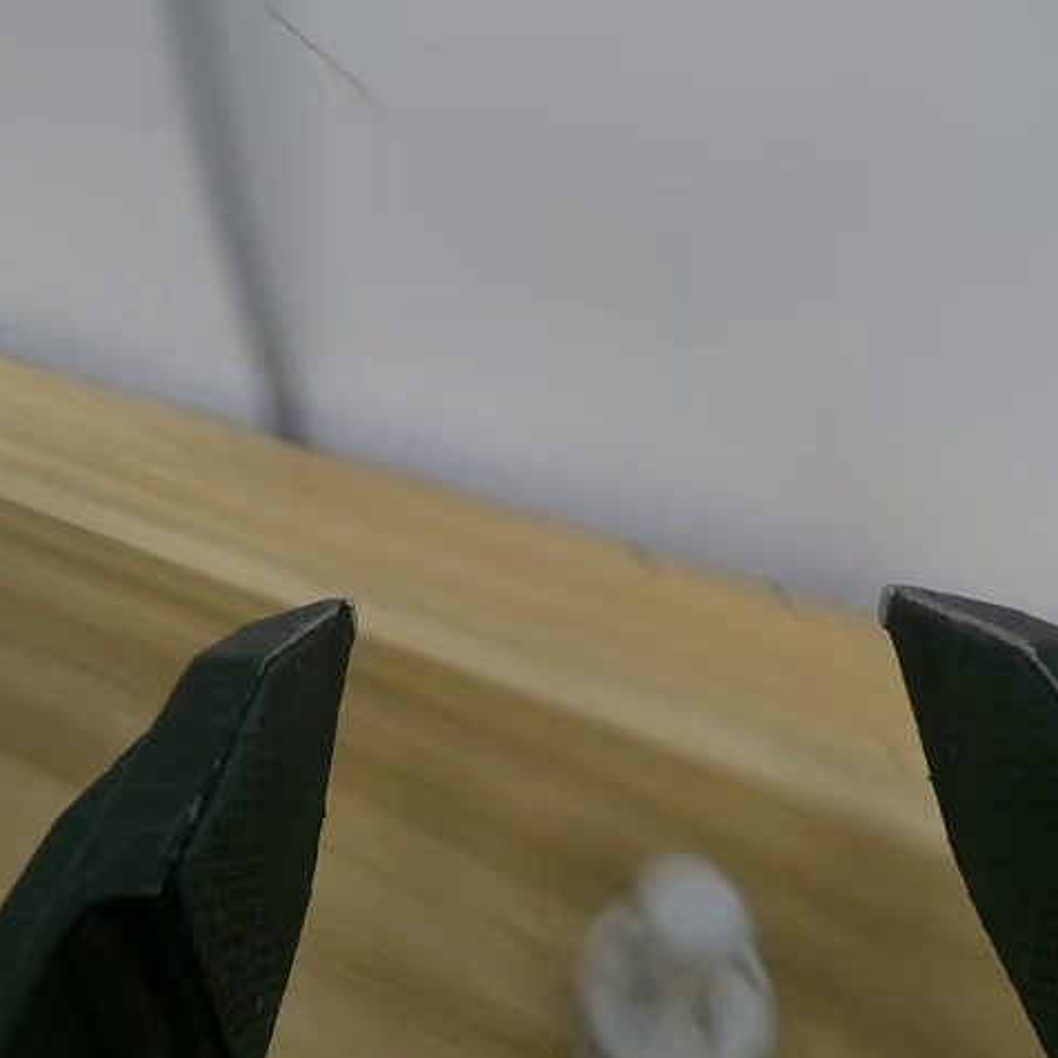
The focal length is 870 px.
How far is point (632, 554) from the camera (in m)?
0.193
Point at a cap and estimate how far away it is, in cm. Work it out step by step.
Location: (672, 979)
Endpoints: (576, 960), (761, 960)
Apparent size = 761 - 576 = 185 px
Actual size ≈ 2.4 cm
Depth = focal length · actual size / apparent size = 870 · 2.4 / 185 = 11.3 cm
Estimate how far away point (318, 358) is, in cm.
24.7
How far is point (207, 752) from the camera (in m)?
0.065
